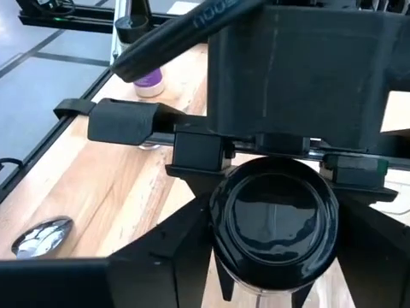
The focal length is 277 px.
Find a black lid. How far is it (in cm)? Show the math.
Pixel: (273, 217)
Edge pixels: (273, 157), (273, 290)
Apparent size = 290 - 157 = 133 px
True size ≈ 4.2 cm
Distance = focal length · true size / apparent size = 277 · 4.2 / 133 = 8.7 cm
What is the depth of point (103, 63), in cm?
201.6
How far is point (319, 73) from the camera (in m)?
0.07
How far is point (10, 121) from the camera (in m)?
1.60
